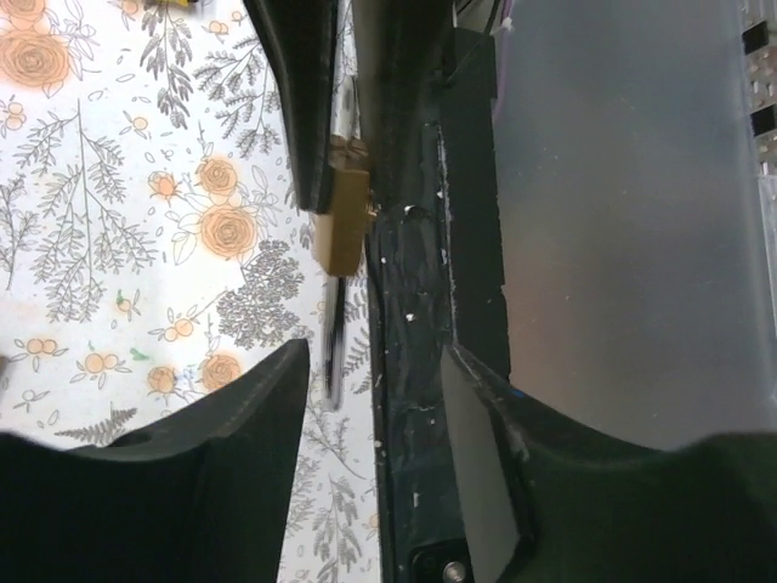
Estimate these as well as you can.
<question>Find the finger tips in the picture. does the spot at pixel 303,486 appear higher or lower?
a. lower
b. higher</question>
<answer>a. lower</answer>
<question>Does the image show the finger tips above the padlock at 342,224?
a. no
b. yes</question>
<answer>a. no</answer>
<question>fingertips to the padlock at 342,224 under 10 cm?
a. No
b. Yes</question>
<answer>b. Yes</answer>
